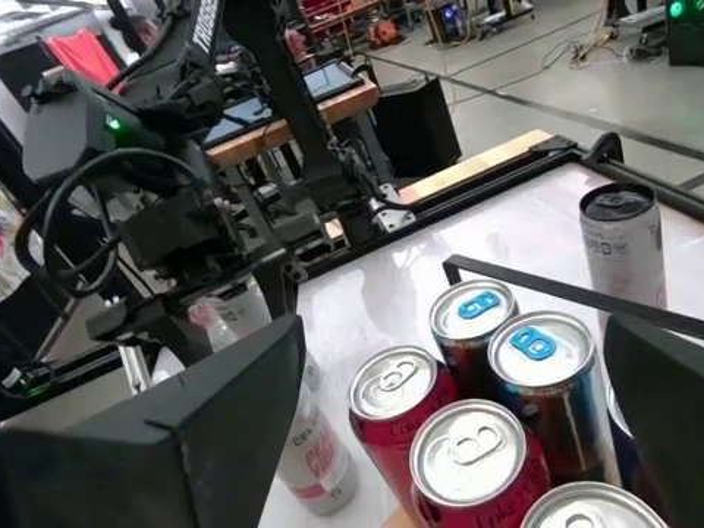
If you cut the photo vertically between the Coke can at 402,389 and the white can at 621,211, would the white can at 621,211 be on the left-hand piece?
no

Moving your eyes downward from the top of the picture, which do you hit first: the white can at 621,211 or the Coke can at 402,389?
the white can

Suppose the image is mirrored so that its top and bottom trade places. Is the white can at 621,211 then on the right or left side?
right

